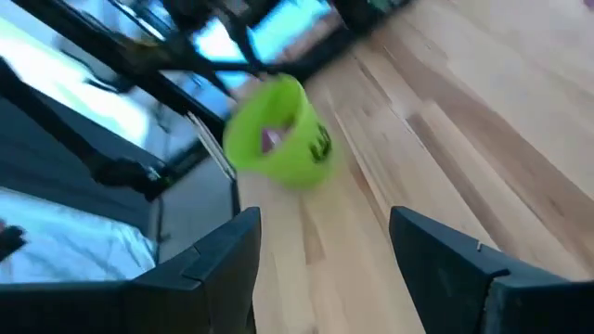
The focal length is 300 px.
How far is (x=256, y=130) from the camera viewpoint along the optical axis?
478 mm

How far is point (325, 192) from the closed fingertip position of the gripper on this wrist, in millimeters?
342

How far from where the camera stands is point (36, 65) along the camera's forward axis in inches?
99.86

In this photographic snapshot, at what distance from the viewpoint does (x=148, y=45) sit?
0.498 meters

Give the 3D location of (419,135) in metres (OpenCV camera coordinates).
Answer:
(0.156, -0.043, 0.400)

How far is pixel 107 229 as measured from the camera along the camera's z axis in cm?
208.0

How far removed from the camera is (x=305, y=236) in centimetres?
43.3

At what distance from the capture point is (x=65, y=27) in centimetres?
43.7

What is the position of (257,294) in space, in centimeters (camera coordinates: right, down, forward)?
(-6.6, 18.3, 43.4)

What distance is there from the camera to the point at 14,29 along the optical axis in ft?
8.419

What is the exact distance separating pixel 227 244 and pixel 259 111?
419mm

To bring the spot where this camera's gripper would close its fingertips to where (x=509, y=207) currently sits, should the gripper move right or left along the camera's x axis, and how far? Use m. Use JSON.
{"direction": "right", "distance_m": 0.198}

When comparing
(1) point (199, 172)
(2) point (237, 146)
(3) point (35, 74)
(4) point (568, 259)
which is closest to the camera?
(4) point (568, 259)

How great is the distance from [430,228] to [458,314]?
0.024 metres

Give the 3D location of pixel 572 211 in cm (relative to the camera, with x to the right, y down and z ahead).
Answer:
(24.5, 4.0, 27.2)

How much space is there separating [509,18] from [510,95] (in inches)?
5.16

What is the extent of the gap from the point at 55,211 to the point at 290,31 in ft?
6.616

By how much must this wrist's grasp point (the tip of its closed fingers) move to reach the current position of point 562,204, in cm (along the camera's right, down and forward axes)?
(23.2, 1.6, 16.9)

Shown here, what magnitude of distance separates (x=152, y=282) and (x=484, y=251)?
73 mm

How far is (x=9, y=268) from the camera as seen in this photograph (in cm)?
154.0

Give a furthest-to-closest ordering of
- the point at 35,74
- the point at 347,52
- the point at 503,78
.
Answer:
the point at 35,74 > the point at 347,52 > the point at 503,78

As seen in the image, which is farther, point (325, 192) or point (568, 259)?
point (325, 192)

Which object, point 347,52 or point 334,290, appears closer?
point 334,290

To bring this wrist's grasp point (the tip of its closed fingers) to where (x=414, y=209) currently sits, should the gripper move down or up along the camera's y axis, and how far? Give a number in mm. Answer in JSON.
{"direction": "down", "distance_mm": 31}

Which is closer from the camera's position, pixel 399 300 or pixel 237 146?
pixel 399 300

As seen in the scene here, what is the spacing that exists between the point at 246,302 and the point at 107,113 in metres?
3.328

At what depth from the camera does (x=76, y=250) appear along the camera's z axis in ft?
6.052
